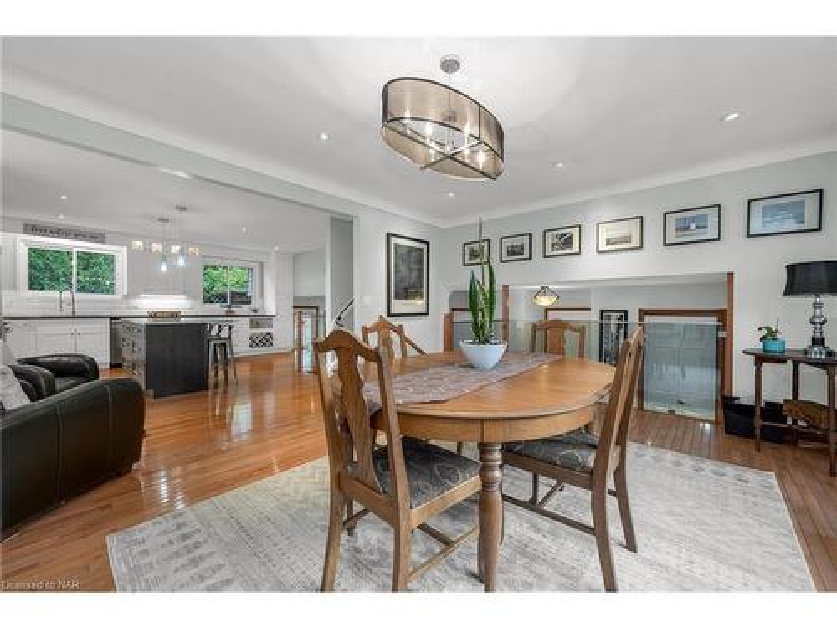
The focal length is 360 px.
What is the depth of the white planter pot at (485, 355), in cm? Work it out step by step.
Edges: (458, 345), (506, 347)
True span ≈ 25.2 cm
Span in the image = √((506 − 458)² + (347 − 345)²) = 48 px
Distance = focal length × true span ÷ span in the image = 360 × 25.2 ÷ 48 = 189.0 cm
